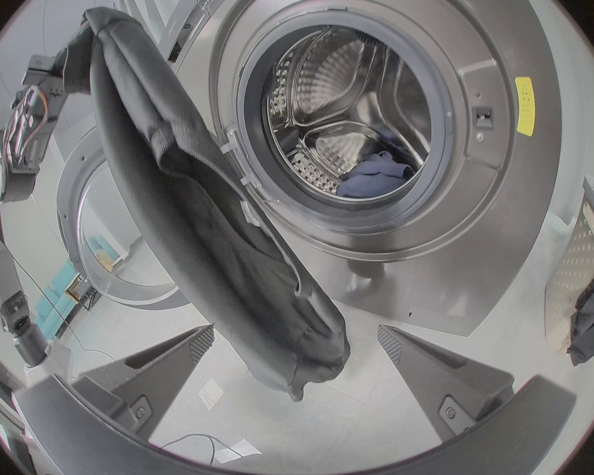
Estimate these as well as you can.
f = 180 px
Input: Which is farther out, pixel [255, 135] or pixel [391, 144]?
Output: Looks like pixel [391, 144].
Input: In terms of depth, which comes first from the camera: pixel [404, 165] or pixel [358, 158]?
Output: It's pixel [404, 165].
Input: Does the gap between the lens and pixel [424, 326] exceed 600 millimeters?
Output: No
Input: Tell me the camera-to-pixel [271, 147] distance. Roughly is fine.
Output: Depth: 342 millimeters.
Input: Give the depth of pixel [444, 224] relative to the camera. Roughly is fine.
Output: 191 millimeters, roughly.
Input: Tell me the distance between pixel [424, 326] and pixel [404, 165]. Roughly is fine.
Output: The distance is about 385 millimeters.
